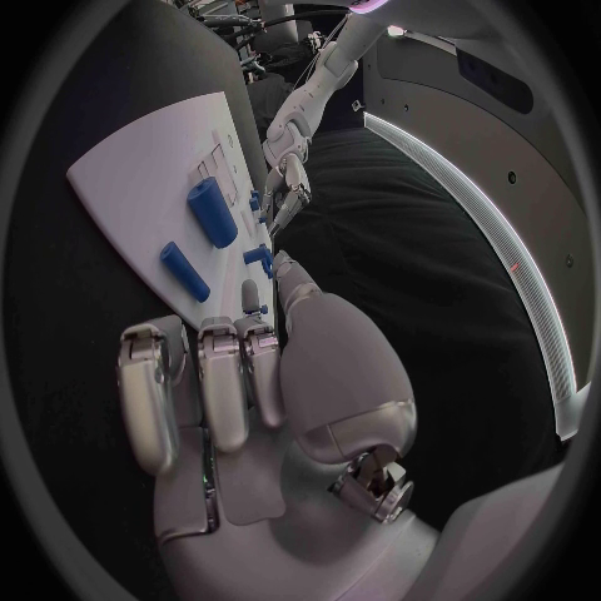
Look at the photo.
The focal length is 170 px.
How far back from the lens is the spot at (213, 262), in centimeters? I'd estimate 18 cm.
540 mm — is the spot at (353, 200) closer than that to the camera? No
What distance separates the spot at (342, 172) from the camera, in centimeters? 123 cm or so.
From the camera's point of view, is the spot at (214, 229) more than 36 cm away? No
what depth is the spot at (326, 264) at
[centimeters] About 84 cm.
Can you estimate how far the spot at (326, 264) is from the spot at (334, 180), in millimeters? About 710 mm apart.
